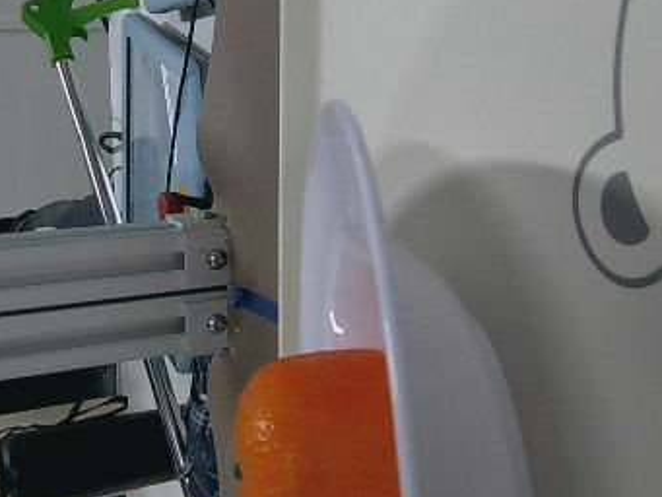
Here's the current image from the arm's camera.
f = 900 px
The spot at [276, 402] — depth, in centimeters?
Maybe 20.4 cm.
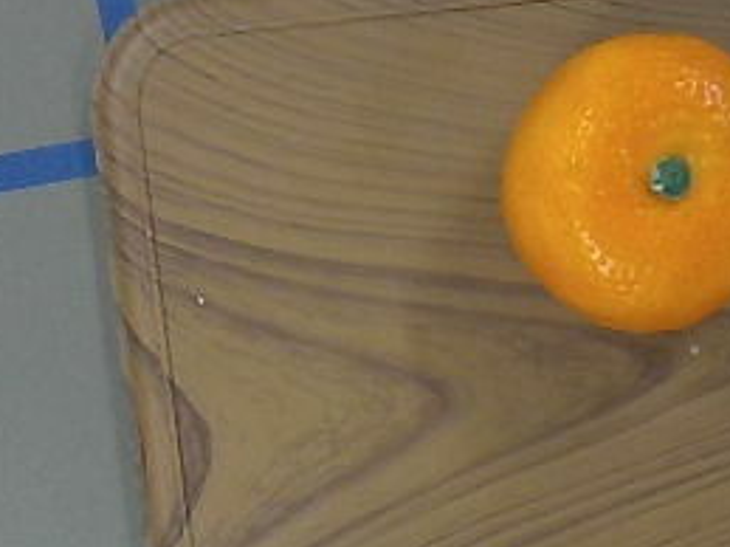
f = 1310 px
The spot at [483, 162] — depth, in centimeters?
Maybe 34.5 cm.
